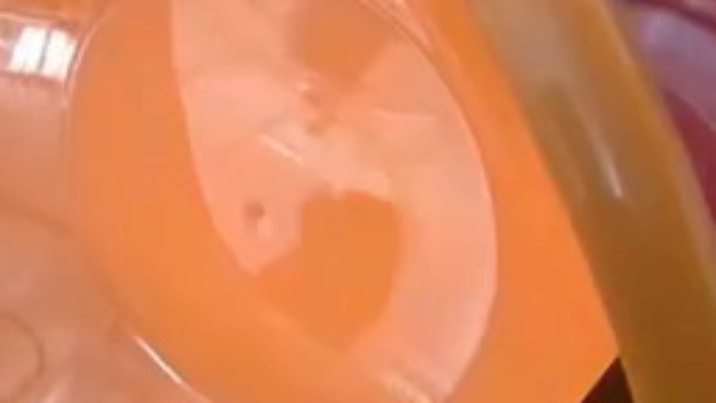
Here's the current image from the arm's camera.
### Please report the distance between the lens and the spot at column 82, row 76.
7.2 in

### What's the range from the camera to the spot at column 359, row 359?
6.9 in

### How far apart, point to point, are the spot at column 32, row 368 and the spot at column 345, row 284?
2.4 in

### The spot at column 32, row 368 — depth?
7.4 in

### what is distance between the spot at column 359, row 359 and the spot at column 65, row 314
2.3 in

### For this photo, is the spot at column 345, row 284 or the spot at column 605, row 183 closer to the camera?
the spot at column 605, row 183

